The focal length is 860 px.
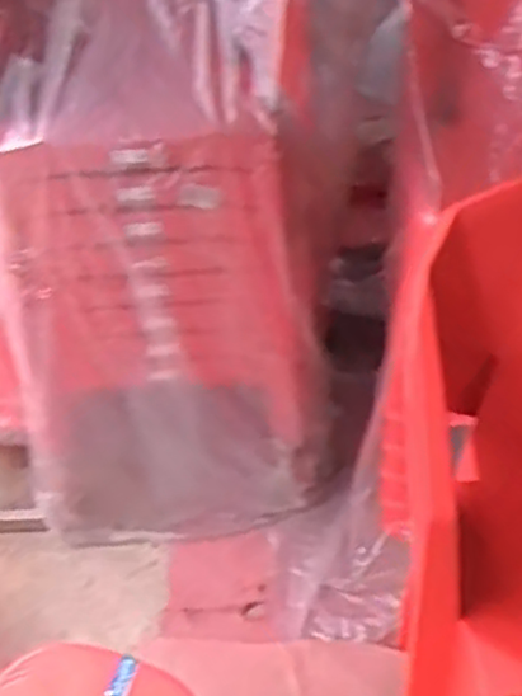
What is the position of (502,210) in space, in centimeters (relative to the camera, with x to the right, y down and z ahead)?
(33.2, -19.0, 118.2)

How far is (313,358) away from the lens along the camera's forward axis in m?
1.601

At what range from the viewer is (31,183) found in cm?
135.0

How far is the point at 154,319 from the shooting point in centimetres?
146.8

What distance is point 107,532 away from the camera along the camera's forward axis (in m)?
1.769

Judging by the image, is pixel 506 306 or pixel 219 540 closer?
pixel 506 306

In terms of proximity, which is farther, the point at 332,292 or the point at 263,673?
the point at 332,292

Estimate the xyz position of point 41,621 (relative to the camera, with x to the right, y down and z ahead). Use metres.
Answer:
(-0.424, 0.525, 1.678)

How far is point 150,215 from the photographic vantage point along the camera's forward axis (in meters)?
1.333

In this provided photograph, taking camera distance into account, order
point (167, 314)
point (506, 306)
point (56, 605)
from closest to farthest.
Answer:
1. point (506, 306)
2. point (167, 314)
3. point (56, 605)

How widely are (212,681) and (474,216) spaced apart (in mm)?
948

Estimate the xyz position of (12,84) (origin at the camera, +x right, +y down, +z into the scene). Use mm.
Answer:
(-384, -406, 1278)

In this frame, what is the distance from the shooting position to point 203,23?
4.344 feet

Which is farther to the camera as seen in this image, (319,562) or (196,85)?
(319,562)

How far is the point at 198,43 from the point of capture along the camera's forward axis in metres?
1.323

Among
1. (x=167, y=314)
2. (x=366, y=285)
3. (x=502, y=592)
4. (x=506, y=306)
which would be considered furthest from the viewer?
(x=366, y=285)

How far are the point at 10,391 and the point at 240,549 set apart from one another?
58.7 centimetres

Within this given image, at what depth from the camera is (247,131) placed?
4.227 feet

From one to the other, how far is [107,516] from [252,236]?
71.5cm

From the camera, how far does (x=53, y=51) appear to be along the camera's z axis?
1295 millimetres

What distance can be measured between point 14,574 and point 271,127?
1027 millimetres

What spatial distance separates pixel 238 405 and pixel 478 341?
557 millimetres

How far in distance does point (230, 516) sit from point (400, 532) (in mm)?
338
